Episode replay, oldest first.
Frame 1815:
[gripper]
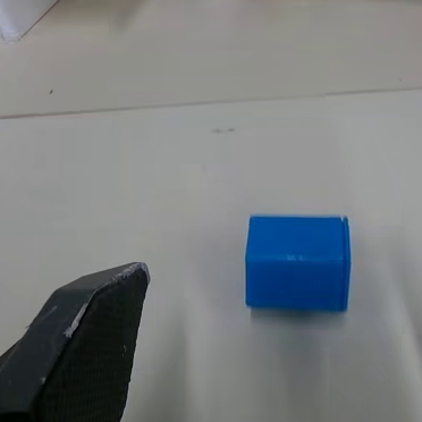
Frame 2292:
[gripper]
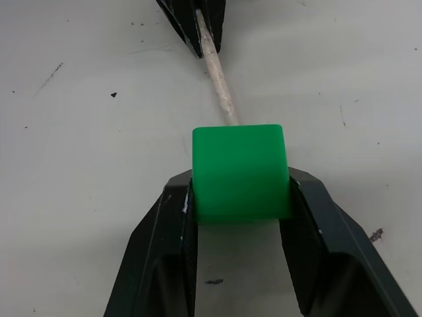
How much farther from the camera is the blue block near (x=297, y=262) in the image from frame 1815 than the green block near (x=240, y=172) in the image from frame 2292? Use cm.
5.4
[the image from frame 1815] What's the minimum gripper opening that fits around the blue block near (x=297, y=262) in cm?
3.0
